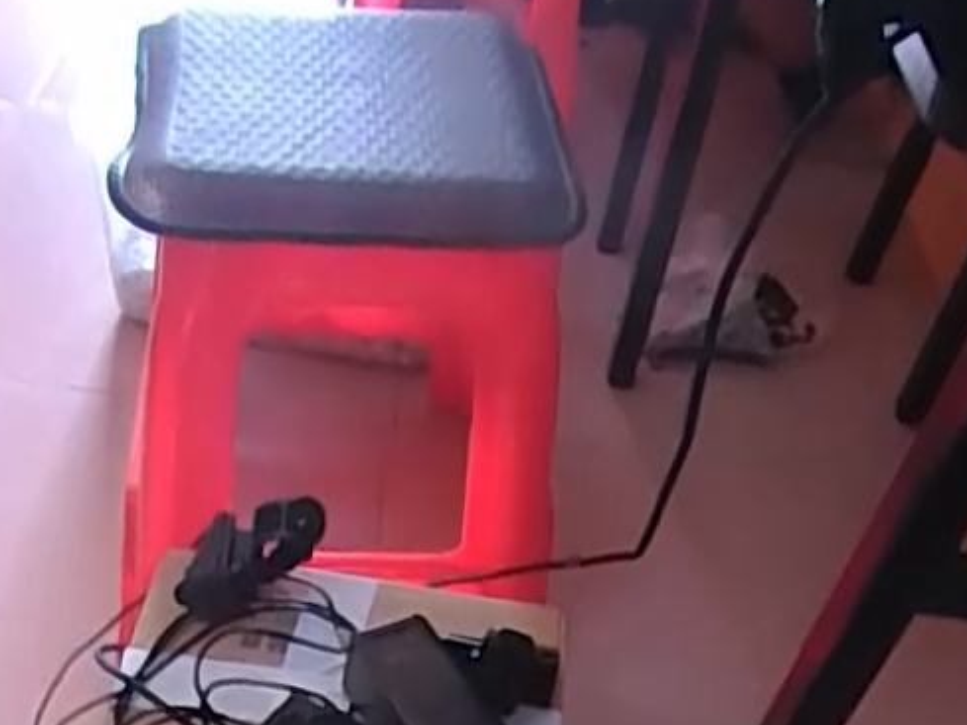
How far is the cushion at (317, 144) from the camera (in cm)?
94.1
